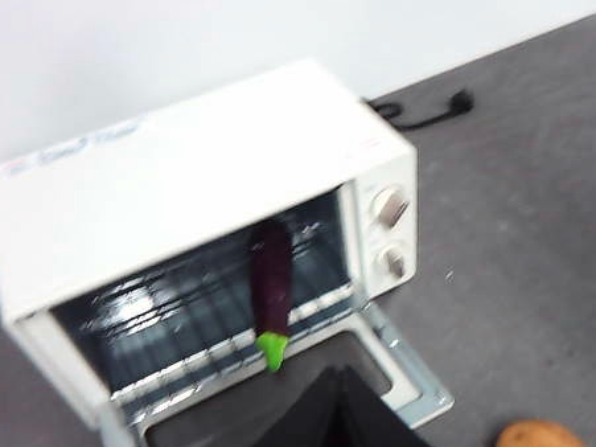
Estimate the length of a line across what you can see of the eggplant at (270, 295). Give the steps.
True size ≈ 3.7 cm
Endpoints: (251, 295), (291, 295)
Size in pixels = 291 - 251 = 40 px
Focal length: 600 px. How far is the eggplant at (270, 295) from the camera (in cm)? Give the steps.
Depth = focal length · true size / size in pixels = 600 · 3.7 / 40 = 55.5 cm
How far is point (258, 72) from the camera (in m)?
0.850
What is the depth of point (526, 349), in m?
0.622
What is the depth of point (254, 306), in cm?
56.5
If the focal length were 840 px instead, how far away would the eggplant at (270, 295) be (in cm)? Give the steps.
Depth = focal length · true size / size in pixels = 840 · 3.7 / 40 = 77.7 cm
